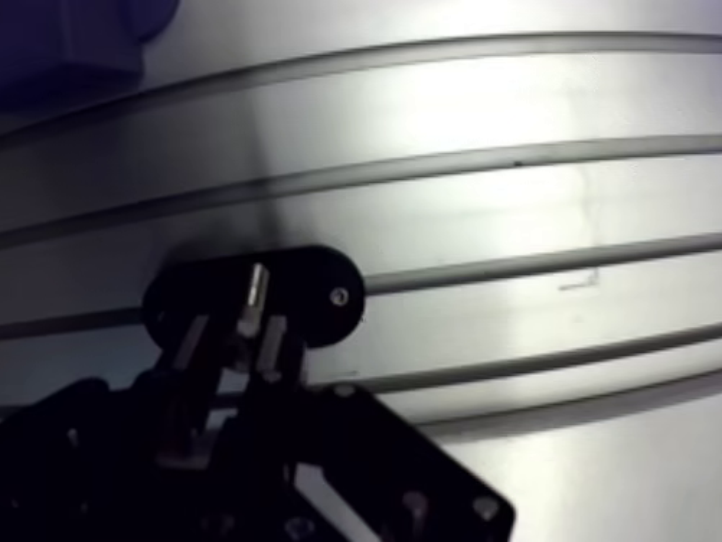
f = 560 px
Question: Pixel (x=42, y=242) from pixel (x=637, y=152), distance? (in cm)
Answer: Somewhere around 29.6 cm.

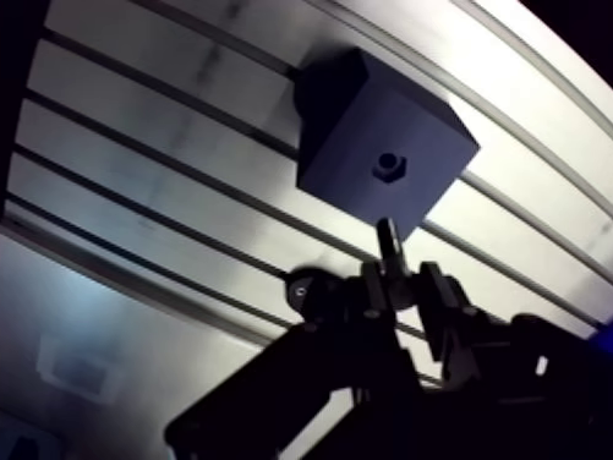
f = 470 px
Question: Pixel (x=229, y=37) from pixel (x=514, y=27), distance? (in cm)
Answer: Somewhere around 18.6 cm.

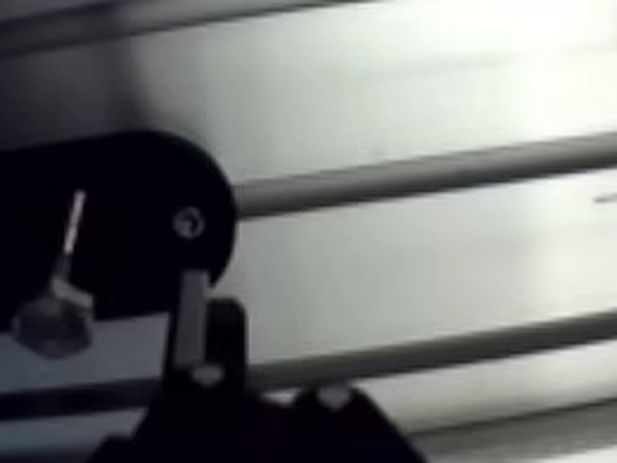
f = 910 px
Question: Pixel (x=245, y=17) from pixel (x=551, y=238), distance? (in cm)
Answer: Somewhere around 9.7 cm.

